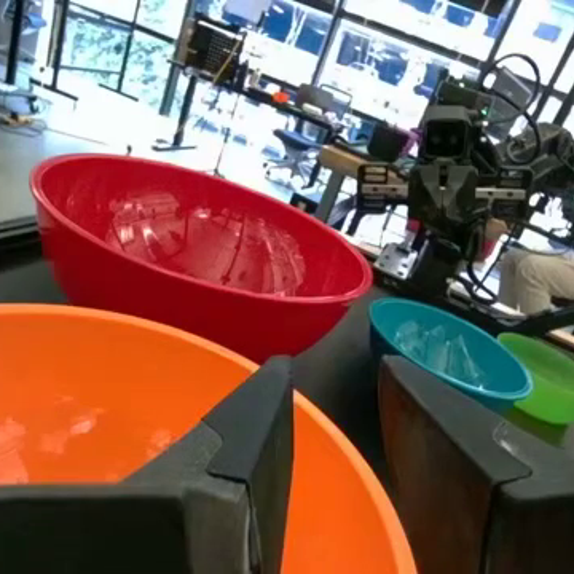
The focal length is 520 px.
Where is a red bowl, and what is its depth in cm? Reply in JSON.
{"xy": [179, 249], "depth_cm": 46.8}
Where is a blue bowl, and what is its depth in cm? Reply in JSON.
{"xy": [420, 334], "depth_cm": 53.1}
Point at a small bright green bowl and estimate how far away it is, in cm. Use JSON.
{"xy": [547, 361], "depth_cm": 63.8}
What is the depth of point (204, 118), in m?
3.820
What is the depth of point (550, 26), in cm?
370.9
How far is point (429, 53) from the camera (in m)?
3.790
